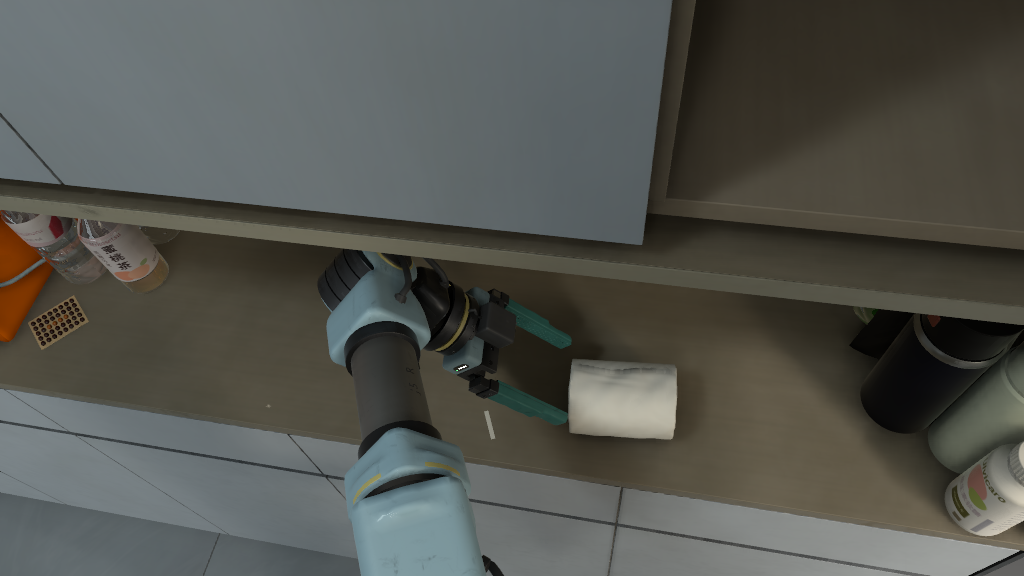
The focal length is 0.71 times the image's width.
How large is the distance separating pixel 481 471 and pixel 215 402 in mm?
339

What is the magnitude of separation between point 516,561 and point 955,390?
785 mm

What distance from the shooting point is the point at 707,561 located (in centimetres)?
102.8

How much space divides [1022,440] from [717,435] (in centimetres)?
28.7

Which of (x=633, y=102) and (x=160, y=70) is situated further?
(x=160, y=70)

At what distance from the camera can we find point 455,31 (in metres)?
0.333

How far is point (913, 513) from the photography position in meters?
0.770

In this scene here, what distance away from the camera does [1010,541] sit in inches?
29.47

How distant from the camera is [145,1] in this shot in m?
0.353

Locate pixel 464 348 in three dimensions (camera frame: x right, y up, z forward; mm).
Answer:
(-45, -57, 691)

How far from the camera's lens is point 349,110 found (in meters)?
0.390

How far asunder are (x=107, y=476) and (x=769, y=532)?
1113mm

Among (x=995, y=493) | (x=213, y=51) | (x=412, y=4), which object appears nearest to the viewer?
(x=412, y=4)

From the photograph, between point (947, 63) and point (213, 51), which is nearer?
point (213, 51)

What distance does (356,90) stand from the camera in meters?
0.377

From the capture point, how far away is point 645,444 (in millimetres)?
833

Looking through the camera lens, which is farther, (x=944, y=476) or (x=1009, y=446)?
(x=944, y=476)

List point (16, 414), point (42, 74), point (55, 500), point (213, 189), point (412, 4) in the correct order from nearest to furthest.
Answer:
point (412, 4), point (42, 74), point (213, 189), point (16, 414), point (55, 500)

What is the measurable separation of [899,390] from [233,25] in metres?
0.709

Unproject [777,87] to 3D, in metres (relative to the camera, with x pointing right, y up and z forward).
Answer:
(0.174, 0.132, 0.482)

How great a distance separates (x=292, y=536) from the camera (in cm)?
145.8

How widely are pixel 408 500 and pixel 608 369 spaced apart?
39.9 cm

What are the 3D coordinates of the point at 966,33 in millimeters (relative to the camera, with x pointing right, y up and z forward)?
(307, 172, 495)
